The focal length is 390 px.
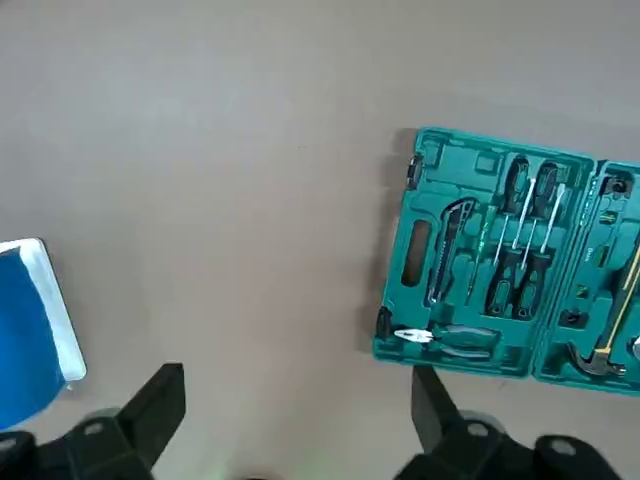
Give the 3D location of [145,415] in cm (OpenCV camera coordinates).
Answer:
(-5.0, 4.9, 11.0)

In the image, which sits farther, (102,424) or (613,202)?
(613,202)

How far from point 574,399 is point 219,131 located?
0.724m

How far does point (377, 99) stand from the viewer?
0.541m

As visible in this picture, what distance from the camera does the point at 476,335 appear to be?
605mm

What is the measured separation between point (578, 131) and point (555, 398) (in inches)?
17.28

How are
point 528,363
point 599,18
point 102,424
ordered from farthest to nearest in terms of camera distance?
point 528,363, point 599,18, point 102,424

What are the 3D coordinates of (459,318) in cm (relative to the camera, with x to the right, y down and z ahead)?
(21.2, 11.3, 59.7)

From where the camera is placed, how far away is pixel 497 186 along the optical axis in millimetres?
551

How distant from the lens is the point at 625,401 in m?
0.657

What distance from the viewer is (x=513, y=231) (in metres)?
0.561

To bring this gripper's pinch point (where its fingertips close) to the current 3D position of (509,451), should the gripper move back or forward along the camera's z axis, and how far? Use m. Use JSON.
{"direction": "back", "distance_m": 0.062}

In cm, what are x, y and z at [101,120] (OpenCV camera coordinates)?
(-31.2, -17.7, 54.5)

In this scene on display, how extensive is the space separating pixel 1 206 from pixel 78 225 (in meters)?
0.114

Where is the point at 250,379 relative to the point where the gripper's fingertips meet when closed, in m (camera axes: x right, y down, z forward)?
(-0.110, 0.173, 0.490)

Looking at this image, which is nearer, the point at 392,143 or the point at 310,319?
the point at 392,143

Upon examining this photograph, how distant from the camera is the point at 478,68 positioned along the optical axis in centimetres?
53.1

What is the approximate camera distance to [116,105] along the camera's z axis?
0.540 metres

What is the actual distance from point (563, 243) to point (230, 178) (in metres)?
0.495

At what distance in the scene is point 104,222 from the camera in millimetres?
580

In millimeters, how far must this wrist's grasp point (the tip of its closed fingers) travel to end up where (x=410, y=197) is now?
427

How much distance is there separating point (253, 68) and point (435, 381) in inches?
20.20

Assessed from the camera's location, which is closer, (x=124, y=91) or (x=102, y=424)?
(x=102, y=424)

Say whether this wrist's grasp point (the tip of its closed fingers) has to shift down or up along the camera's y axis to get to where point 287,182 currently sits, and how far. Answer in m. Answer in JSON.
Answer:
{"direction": "up", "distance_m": 0.143}

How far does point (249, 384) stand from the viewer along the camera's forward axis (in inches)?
25.50

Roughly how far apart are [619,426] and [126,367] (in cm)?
84.9

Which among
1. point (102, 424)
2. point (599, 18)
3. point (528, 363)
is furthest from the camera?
point (528, 363)
